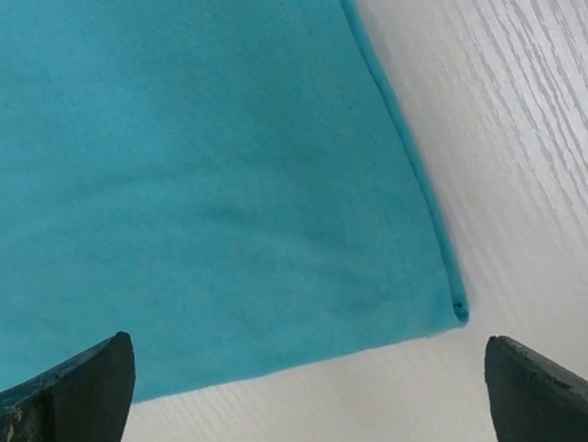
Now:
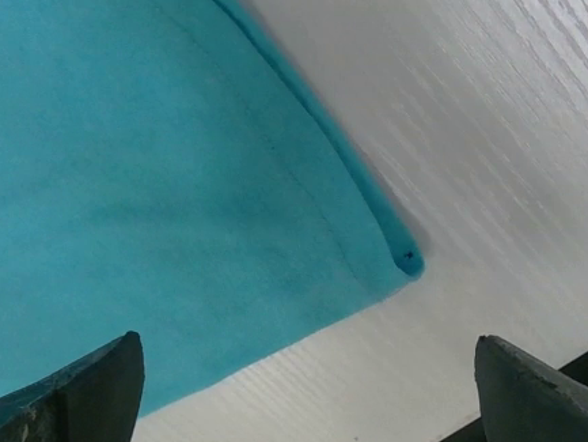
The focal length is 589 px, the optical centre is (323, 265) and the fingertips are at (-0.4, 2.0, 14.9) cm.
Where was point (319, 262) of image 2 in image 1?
[385, 294]
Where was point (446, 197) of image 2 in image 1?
[502, 266]
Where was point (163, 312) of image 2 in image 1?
[235, 305]
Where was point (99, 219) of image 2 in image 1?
[207, 215]
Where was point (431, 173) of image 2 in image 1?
[495, 245]
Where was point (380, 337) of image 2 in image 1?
[423, 368]
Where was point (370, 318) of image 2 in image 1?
[416, 350]
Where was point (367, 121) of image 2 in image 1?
[457, 194]
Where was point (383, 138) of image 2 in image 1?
[466, 209]
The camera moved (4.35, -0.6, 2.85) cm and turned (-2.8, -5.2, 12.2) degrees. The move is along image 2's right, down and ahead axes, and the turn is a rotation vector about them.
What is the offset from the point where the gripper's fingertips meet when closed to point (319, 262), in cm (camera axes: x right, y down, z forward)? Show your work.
In image 1: (385, 294)
Lens distortion: small
Corrected for the turn = (385, 294) rotated by (2.8, 5.2, -12.2) degrees = (441, 246)
Shift in x = 441 − 319 = 122 px
Pixels from centre = 441 − 323 = 118 px
Depth = (focal length × move right − pixels from centre × move ahead) ÷ shift = (589 × 4.35 − 118 × 2.85) ÷ 122 = (2562.15 − 336.3) ÷ 122 = 2225.85 ÷ 122 = 18.2 cm
Right of the camera = (x − centre x) × depth ÷ focal length = (319 − 323) × 18.2 ÷ 589 = -0.1 cm
Down from the camera = (y − centre y) × depth ÷ focal length = (262 − 265) × 18.2 ÷ 589 = -0.1 cm
From the fingertips = (right, down, depth) − fingertips = (-0.1, -0.1, 18.2) − (-0.4, 2.0, 14.9) = (0.3, -2.1, 3.3) cm
Between the fingers? no
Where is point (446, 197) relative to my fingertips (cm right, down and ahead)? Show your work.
In image 1: (502, 266)
Lens distortion: small
Corrected for the turn = (502, 266) rotated by (2.8, 5.2, -12.2) degrees = (555, 192)
Shift in x = 555 − 446 = 109 px
Pixels from centre = 555 − 323 = 232 px
Depth = (focal length × move right − pixels from centre × move ahead) ÷ shift = (589 × 4.35 − 232 × 2.85) ÷ 109 = (2562.15 − 661.2) ÷ 109 = 1900.95 ÷ 109 = 17.4 cm
Right of the camera = (x − centre x) × depth ÷ focal length = (446 − 323) × 17.4 ÷ 589 = 3.6 cm
Down from the camera = (y − centre y) × depth ÷ focal length = (197 − 265) × 17.4 ÷ 589 = -2.0 cm
From the fingertips = (right, down, depth) − fingertips = (3.6, -2.0, 17.4) − (-0.4, 2.0, 14.9) = (4.0, -4.0, 2.5) cm
Between the fingers? no
